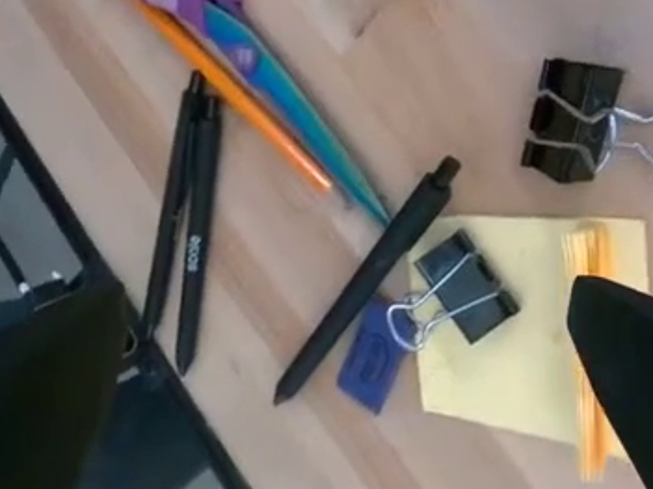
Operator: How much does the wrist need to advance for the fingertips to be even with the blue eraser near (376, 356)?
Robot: 0.101 metres.
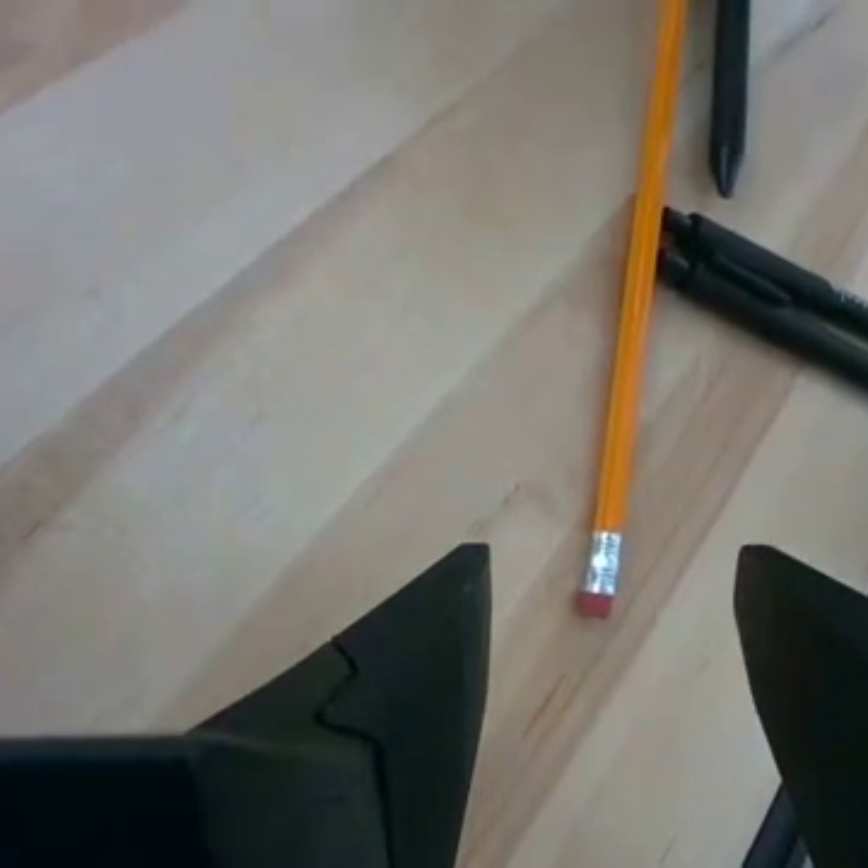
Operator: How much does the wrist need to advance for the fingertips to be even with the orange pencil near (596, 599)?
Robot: 0.068 metres.
